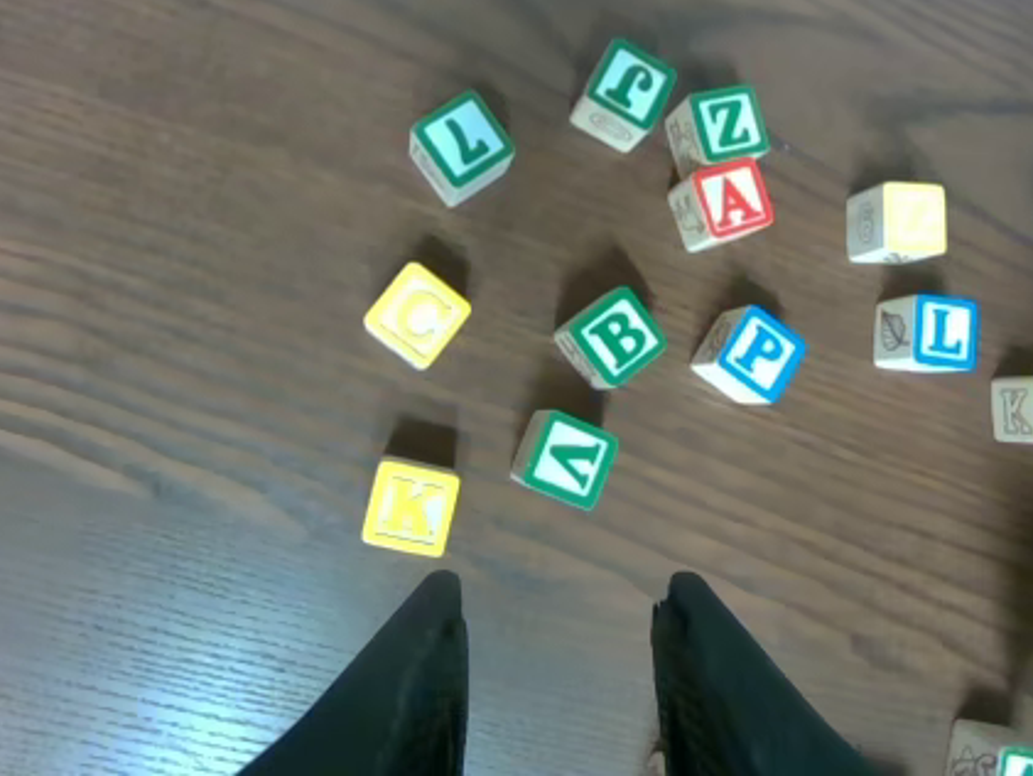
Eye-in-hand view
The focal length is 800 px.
### After a horizontal flip of the image, would the red-faced cube at (722, 202) sit on the left side of the yellow cube at (415, 318)?
Options: no | yes
yes

### In the picture, if the green-faced cube at (460, 141) slid a little to the left, would the sideways gap between the green-faced cube at (460, 141) and the red-faced cube at (722, 202) widen?
Options: no | yes
yes

